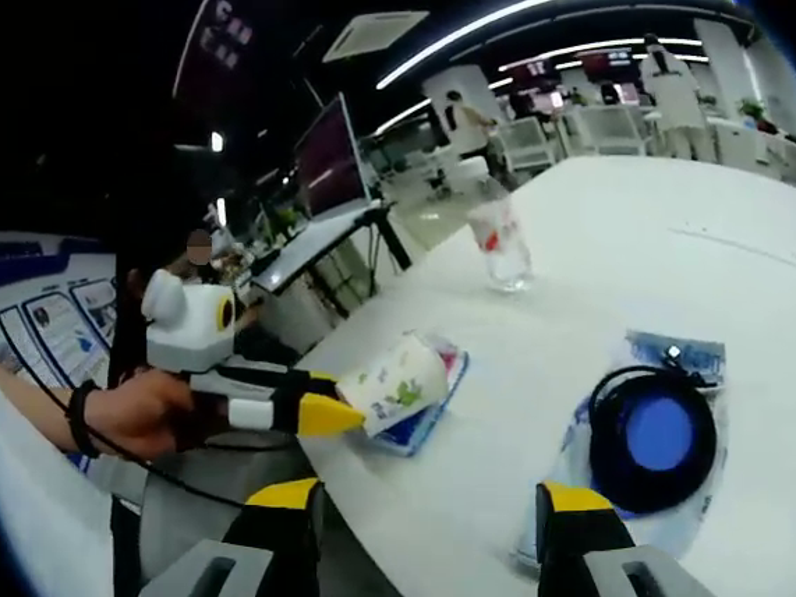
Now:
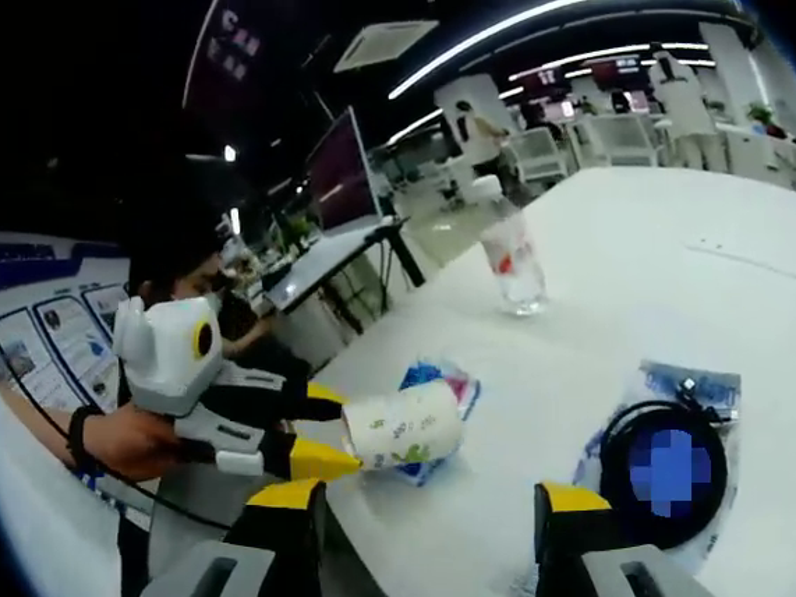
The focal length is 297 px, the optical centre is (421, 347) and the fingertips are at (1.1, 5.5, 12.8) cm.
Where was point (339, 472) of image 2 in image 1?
[342, 425]
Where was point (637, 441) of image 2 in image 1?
[625, 406]
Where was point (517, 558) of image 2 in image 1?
[514, 523]
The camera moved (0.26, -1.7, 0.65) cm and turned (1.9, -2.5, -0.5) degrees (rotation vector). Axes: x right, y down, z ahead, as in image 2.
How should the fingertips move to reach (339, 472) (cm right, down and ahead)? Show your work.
In image 1: (342, 425)
Lens distortion: too large to triangulate
Estimated depth ≈ 17.9 cm
Right of the camera ≈ -5.4 cm
Down from the camera ≈ 8.3 cm
From the fingertips = (right, down, depth) - fingertips = (-5.4, 8.3, 17.9) - (1.1, 5.5, 12.8) = (-6.5, 2.8, 5.1) cm
If I closed now, would that point be between the fingertips? no
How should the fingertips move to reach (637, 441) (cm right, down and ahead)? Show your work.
In image 1: (625, 406)
Lens distortion: too large to triangulate
Estimated depth ≈ 16.2 cm
Right of the camera ≈ 15.4 cm
Down from the camera ≈ 6.7 cm
From the fingertips = (right, down, depth) - fingertips = (15.4, 6.7, 16.2) - (1.1, 5.5, 12.8) = (14.3, 1.2, 3.4) cm
If I closed now, would that point be between the fingertips? no
